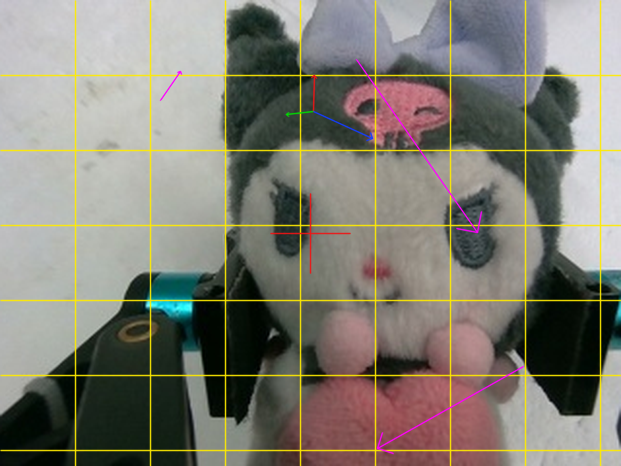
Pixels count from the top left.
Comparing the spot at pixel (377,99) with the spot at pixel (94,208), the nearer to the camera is the spot at pixel (377,99).
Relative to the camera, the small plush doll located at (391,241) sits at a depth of 6 cm.
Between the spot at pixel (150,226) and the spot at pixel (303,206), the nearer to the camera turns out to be the spot at pixel (303,206).
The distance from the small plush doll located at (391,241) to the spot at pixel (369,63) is 3 cm.
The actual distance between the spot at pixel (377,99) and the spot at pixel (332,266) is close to 3 cm.
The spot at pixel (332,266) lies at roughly 6 cm from the camera.
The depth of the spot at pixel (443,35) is 7 cm.
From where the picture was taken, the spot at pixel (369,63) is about 7 cm away.
